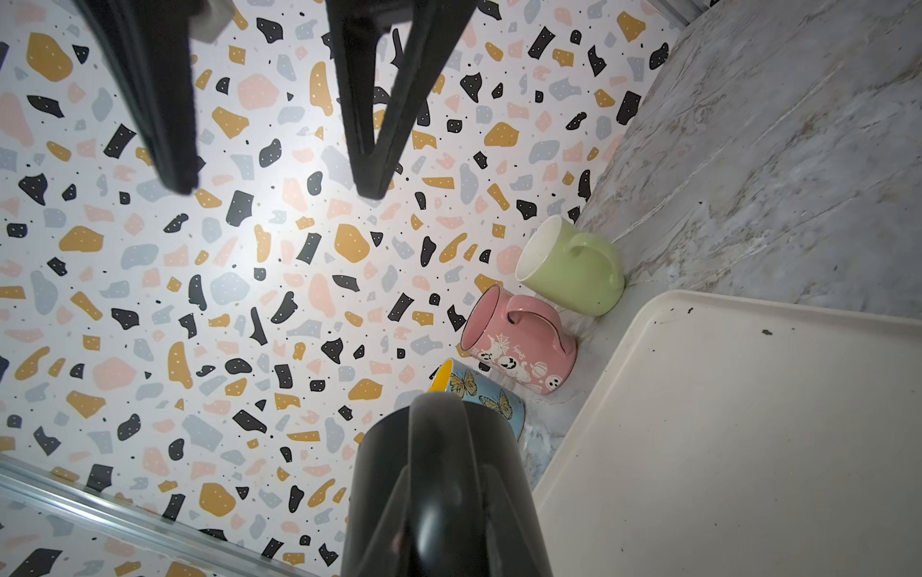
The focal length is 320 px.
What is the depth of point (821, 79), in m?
0.26
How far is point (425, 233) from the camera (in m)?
0.59
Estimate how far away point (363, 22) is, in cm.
12.6
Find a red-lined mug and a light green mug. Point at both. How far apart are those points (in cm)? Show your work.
Red-lined mug: pixel (514, 335), depth: about 35.6 cm
Light green mug: pixel (568, 267), depth: about 33.8 cm
Difference in the image plane: about 8.7 cm
Depth difference = 35.6 - 33.8 = 1.8 cm
Total distance = sqrt(difference in the image plane^2 + depth difference^2) = sqrt(8.7^2 + 1.8^2) = 8.9 cm
